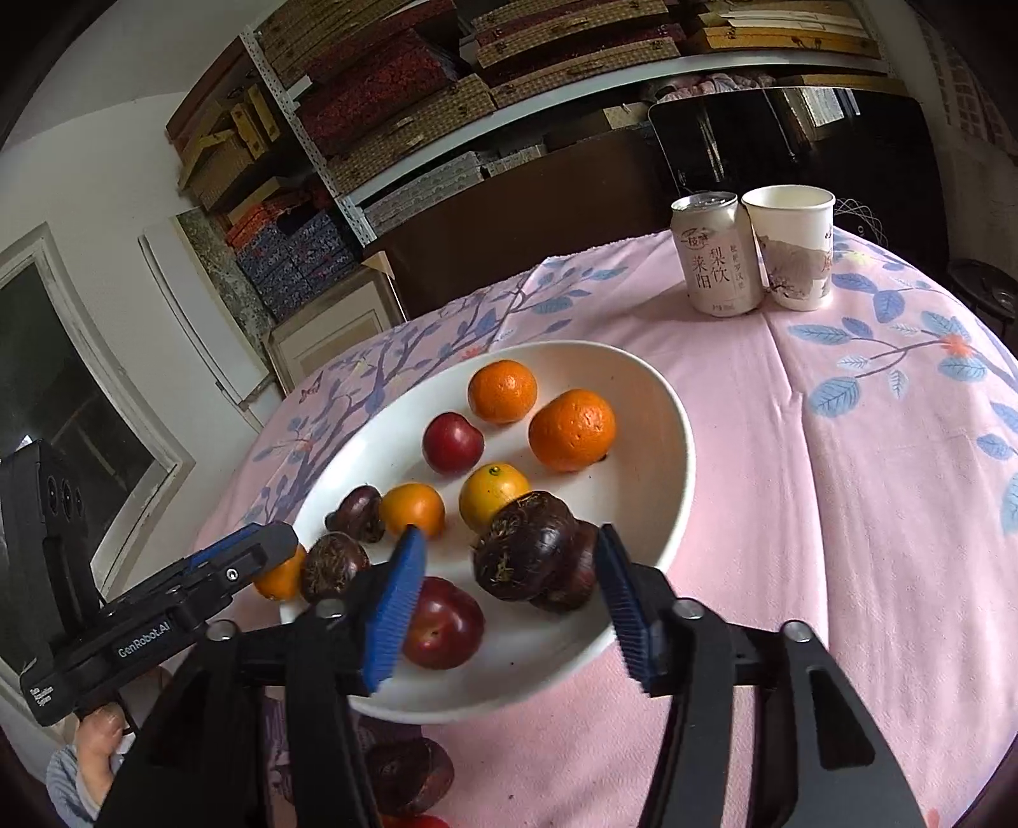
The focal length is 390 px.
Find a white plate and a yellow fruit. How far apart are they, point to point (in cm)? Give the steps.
White plate: pixel (641, 490), depth ~ 17.8 cm
Yellow fruit: pixel (496, 484), depth ~ 18.1 cm
Difference in the image plane ~ 6.9 cm
Depth difference = 18.1 - 17.8 = 0.3 cm
Total distance = sqrt(difference in the image plane**2 + depth difference**2) = sqrt(6.9**2 + 0.3**2) = 6.9 cm
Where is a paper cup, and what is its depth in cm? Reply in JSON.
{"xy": [793, 216], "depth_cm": 17.4}
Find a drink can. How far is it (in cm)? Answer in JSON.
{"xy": [712, 231], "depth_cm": 22.0}
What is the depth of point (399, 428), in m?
0.305
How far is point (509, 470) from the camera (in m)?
0.187
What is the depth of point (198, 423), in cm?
105.5
